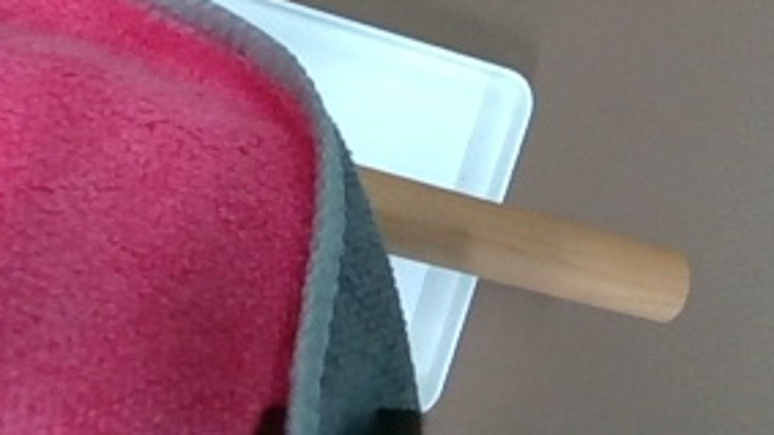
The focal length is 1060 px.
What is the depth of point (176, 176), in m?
0.16
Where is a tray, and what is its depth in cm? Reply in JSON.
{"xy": [403, 102], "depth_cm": 29.8}
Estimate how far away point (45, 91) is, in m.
0.16
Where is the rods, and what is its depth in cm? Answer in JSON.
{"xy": [537, 253], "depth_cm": 20.4}
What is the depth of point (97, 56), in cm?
17.6
